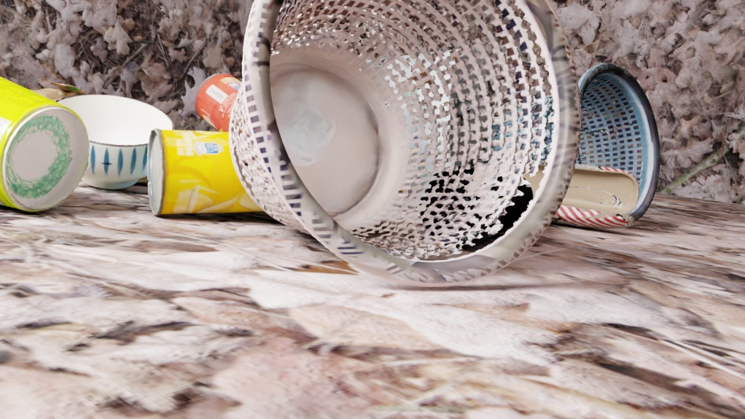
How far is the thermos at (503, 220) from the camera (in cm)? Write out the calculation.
Edges: (431, 183), (543, 169)
Actual span across the view: about 11.0 cm
Apparent span = sqrt((543 - 431)^2 + (183 - 169)^2) = 113 px
Focal length: about 670 px
Depth = focal length * actual span / apparent span = 670 * 11.0 / 113 = 65.2 cm
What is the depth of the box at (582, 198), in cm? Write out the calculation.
Edges: (525, 177), (639, 190)
Actual span across the view: about 14.4 cm
Apparent span = sqrt((639 - 525)^2 + (190 - 177)^2) = 115 px
Depth = focal length * actual span / apparent span = 670 * 14.4 / 115 = 83.9 cm
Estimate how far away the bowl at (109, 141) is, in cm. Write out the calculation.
Edges: (59, 101), (172, 128)
Actual span across the view: about 11.7 cm
Apparent span = sqrt((172 - 59)^2 + (128 - 101)^2) = 116 px
Depth = focal length * actual span / apparent span = 670 * 11.7 / 116 = 67.6 cm
